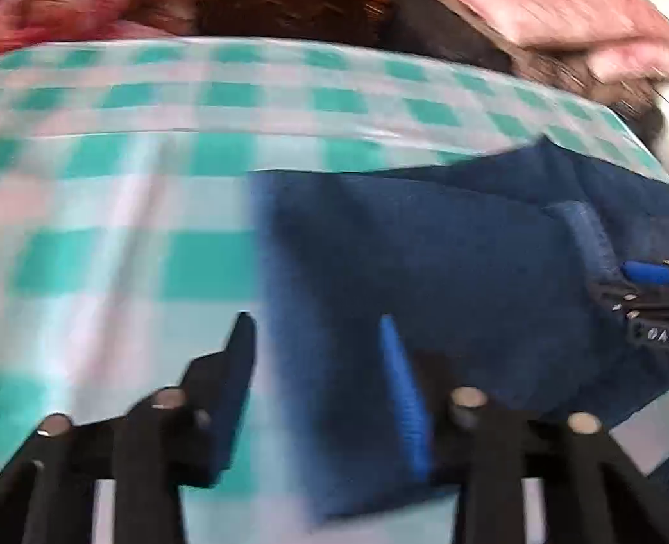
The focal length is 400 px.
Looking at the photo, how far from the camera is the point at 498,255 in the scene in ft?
0.876

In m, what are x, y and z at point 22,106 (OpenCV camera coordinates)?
(-0.339, -0.167, 0.300)

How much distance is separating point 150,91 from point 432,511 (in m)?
0.434

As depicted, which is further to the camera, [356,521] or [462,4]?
[462,4]

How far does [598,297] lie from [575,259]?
40mm

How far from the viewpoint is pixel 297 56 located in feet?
1.497

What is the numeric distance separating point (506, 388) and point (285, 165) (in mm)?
230

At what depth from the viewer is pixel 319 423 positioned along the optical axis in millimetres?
180

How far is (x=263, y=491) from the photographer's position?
16.4 cm

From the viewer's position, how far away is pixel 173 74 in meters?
0.381

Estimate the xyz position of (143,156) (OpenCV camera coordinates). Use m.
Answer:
(-0.155, -0.091, 0.285)

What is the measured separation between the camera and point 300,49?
1.551ft

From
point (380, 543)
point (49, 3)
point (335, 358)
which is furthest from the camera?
point (49, 3)

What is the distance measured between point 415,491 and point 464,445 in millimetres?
121

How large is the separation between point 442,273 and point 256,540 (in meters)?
0.189

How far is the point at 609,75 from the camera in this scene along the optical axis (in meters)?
0.777

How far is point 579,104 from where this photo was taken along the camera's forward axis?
1.948 ft

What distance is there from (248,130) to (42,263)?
20.9 cm

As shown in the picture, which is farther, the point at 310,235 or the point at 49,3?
the point at 49,3

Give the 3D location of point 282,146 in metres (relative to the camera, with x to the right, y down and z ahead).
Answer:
(-0.044, -0.106, 0.323)

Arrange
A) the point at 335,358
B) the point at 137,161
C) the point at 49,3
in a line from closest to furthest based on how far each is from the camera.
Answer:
the point at 335,358, the point at 137,161, the point at 49,3

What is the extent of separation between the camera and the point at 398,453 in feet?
0.576

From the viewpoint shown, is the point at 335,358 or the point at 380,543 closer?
the point at 380,543
